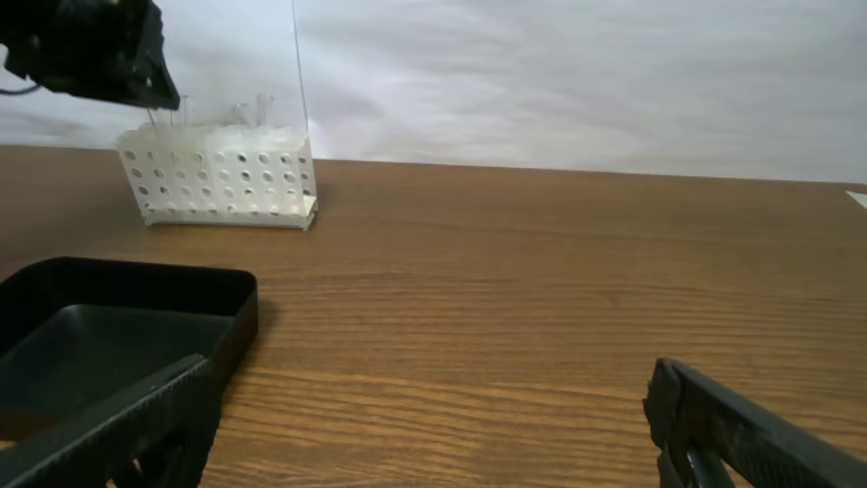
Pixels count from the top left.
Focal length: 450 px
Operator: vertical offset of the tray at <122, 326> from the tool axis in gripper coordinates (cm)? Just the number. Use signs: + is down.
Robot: 14.2
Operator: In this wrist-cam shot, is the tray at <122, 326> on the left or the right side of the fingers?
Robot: left
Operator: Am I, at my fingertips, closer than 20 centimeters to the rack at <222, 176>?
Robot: no
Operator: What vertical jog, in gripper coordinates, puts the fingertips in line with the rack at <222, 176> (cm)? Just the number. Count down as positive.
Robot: 7.5
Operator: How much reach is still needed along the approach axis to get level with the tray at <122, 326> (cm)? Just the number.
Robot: 19.5
